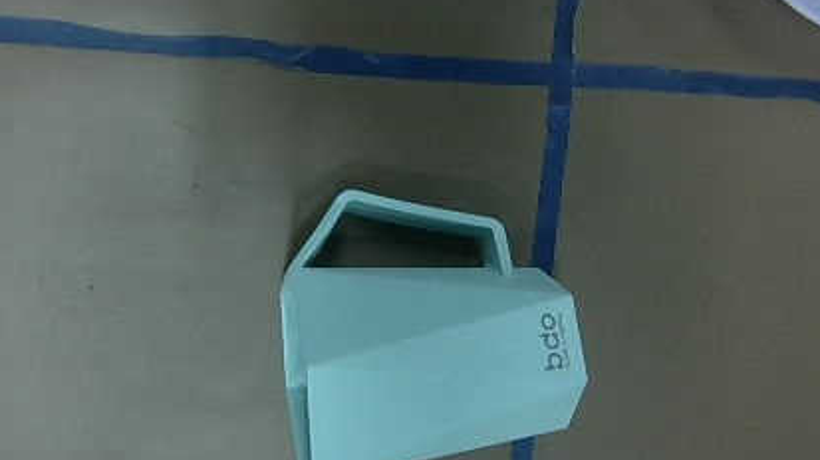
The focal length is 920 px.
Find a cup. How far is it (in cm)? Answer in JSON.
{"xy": [419, 395], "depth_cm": 31.7}
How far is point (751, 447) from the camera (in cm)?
43.4
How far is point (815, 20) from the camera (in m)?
0.371
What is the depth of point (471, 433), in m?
0.333
